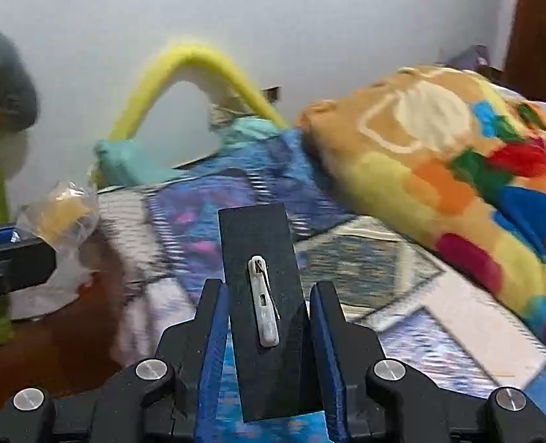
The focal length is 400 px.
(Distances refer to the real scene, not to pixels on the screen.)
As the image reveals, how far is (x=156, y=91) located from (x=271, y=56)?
481mm

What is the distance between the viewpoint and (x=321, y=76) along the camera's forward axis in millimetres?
1657

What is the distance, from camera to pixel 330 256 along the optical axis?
62.5 cm

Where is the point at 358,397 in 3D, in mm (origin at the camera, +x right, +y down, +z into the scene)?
(18, 36, 76)

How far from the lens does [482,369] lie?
0.456 metres

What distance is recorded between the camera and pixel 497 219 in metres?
0.624

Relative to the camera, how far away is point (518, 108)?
997 mm

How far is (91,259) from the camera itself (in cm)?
81.2

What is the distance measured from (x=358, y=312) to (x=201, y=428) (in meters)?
0.492

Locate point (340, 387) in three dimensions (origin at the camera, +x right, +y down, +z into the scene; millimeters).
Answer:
(14, 35, 79)

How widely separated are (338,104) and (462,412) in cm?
90.7

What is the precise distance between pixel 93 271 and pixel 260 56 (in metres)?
0.959

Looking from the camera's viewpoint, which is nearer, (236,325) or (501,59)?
(236,325)

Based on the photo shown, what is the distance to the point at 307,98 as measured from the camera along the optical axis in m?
1.683

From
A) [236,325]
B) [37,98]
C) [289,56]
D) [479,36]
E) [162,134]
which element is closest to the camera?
[236,325]

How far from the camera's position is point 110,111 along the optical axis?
1.188 metres

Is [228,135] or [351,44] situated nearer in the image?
[228,135]

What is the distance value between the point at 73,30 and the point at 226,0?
0.519m

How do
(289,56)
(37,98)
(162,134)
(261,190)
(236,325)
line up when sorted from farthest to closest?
1. (289,56)
2. (162,134)
3. (37,98)
4. (261,190)
5. (236,325)

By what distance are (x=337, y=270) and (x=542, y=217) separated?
380 mm

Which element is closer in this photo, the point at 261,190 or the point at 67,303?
the point at 261,190

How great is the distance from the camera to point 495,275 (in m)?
0.576

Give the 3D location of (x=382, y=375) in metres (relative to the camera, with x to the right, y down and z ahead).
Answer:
(0.023, 0.032, 0.078)
